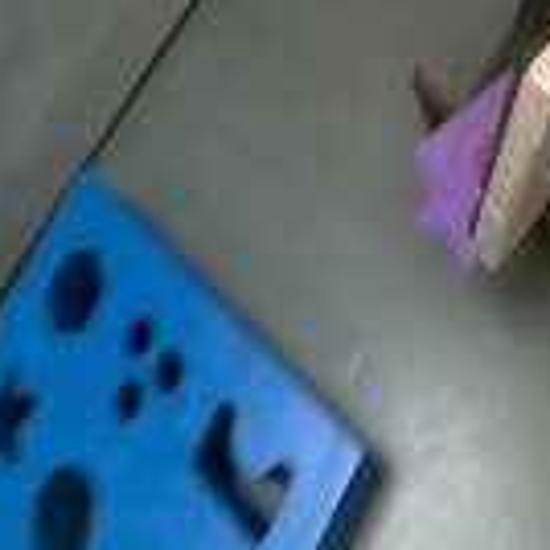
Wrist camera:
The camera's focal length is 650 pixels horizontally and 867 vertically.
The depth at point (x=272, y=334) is 390 mm.
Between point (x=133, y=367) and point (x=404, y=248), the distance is 161 mm.
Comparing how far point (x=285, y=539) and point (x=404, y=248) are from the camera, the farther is point (x=404, y=248).
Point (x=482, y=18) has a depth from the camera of 380 mm.
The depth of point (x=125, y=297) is 377 mm.
